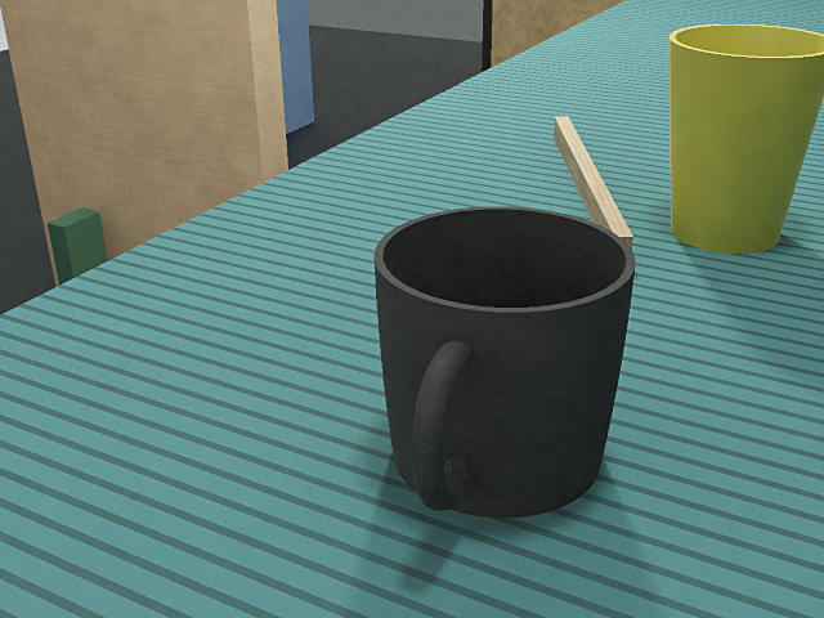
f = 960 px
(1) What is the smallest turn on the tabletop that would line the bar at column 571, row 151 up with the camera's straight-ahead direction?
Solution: Approx. 0 deg.
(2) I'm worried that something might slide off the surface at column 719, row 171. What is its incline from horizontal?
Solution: Approx. 83 deg.
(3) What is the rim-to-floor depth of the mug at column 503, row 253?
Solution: Approx. 0.082 m.
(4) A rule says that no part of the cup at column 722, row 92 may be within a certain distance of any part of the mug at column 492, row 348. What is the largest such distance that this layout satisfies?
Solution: Approx. 0.179 m.
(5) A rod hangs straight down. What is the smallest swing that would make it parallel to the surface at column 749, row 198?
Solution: Approx. 7 deg.
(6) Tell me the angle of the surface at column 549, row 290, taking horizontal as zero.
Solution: Approx. 87 deg.
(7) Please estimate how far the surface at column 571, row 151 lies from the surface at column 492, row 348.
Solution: Approx. 0.387 m.
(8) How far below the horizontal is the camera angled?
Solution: Approx. 27 deg.
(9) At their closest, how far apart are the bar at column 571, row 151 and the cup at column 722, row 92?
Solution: Approx. 0.032 m.
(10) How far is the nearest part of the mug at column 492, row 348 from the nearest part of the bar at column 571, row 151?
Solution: Approx. 0.147 m.
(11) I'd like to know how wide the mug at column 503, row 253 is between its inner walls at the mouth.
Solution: Approx. 0.085 m.
